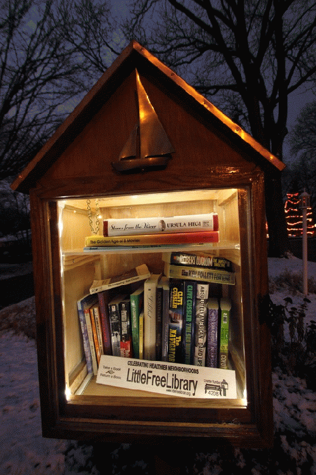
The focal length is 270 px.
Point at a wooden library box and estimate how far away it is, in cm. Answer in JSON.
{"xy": [164, 240], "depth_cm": 53.9}
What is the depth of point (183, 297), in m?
0.574
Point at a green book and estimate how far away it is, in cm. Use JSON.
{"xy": [224, 332], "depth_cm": 56.7}
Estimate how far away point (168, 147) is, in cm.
46.8
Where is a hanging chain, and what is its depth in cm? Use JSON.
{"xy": [91, 216], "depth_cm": 72.2}
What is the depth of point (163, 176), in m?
0.472
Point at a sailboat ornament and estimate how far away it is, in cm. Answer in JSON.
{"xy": [145, 138], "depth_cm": 47.5}
